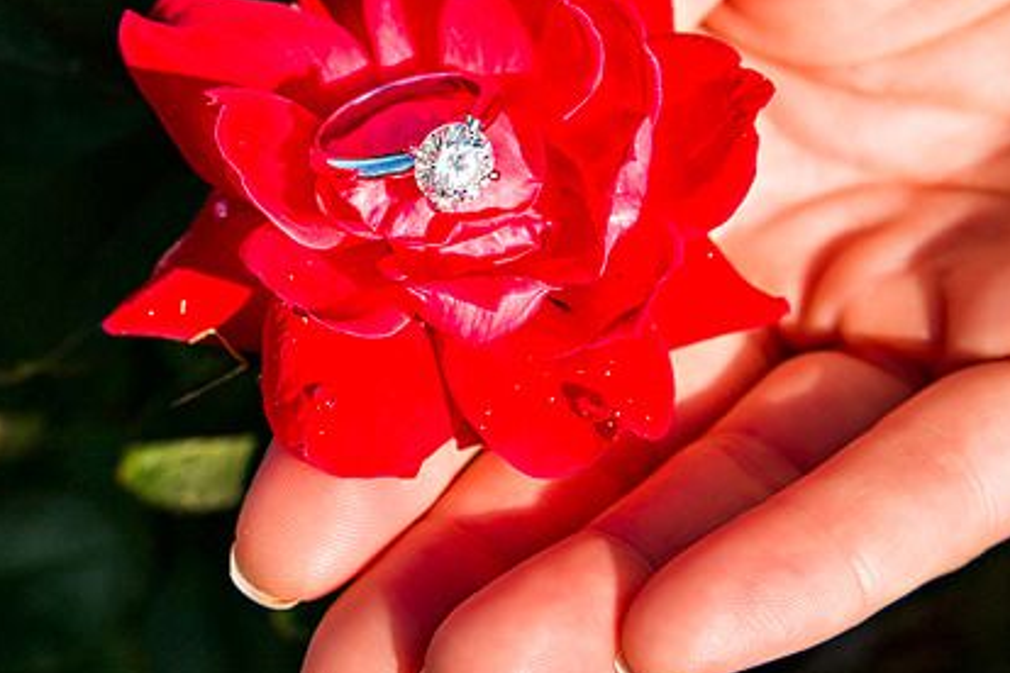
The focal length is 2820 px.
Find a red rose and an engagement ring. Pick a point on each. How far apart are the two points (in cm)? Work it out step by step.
Red rose: pixel (491, 196), depth ≈ 33.2 cm
Engagement ring: pixel (437, 164), depth ≈ 32.8 cm
Difference in the image plane ≈ 0.7 cm
Depth difference = 33.2 − 32.8 = 0.4 cm
Total distance = √(difference in the image plane² + depth difference²) = √(0.7² + 0.4²) = 0.8 cm
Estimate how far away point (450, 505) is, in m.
0.364
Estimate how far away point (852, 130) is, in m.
0.404
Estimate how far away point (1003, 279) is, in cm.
38.1
